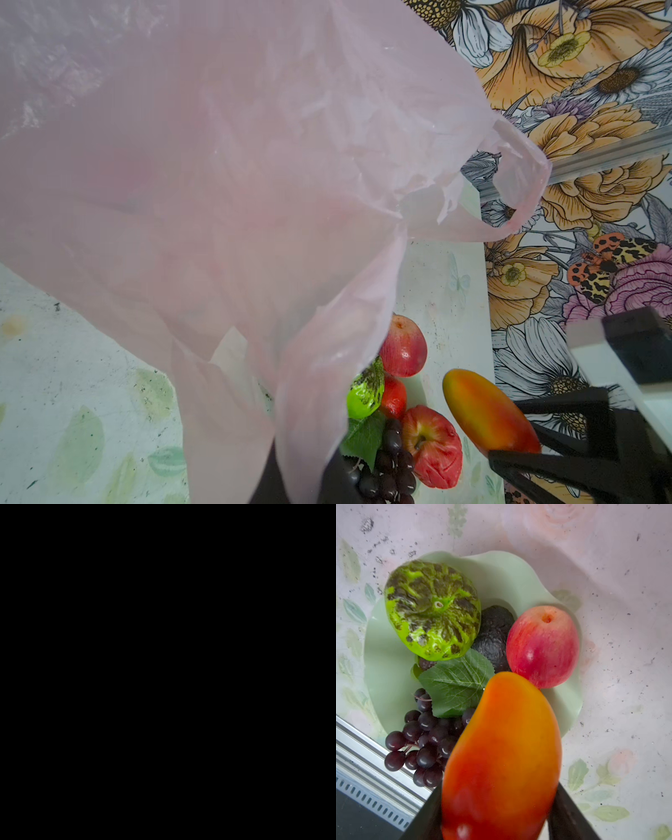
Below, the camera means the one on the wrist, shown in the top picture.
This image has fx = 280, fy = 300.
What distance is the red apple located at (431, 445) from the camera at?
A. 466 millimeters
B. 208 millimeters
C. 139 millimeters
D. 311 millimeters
D
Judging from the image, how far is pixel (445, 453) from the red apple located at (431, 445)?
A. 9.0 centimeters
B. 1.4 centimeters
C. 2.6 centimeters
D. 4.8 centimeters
B
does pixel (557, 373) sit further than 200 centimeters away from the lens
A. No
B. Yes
A
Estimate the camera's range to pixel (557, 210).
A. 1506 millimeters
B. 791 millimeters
B
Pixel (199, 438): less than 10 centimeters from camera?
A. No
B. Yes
A
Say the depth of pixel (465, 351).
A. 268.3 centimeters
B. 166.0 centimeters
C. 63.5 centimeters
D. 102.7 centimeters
C
